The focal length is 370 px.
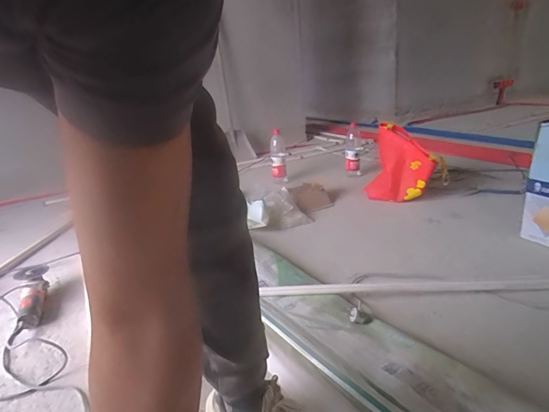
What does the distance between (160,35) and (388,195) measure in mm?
1709

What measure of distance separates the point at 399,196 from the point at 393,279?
2.218ft

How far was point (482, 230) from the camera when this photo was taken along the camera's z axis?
57.99 inches

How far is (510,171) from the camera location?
6.871 ft

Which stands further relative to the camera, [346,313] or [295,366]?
[346,313]

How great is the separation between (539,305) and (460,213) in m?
0.67

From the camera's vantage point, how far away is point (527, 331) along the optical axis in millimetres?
912

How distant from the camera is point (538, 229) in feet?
4.23

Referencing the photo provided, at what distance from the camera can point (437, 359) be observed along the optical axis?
746 millimetres

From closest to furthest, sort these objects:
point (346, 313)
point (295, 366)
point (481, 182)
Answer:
point (295, 366) < point (346, 313) < point (481, 182)

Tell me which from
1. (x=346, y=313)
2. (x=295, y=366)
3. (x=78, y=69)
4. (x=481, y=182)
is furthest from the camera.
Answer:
(x=481, y=182)

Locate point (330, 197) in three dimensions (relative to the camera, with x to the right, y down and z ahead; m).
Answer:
(0.283, -0.043, 1.857)

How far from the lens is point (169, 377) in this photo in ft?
0.96

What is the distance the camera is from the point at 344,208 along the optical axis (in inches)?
70.39

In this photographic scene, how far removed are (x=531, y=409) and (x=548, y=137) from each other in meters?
0.92

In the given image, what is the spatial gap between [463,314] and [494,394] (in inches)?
13.59

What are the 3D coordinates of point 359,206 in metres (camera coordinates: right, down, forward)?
(0.415, 0.001, 1.803)

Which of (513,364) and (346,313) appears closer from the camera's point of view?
(513,364)

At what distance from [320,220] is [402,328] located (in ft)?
2.72

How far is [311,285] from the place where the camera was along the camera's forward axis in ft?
3.54

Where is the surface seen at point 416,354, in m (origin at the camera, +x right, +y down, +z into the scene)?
(0.297, 0.311, 0.776)

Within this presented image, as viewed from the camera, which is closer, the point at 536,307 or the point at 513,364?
the point at 513,364

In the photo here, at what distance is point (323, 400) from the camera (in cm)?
70.2
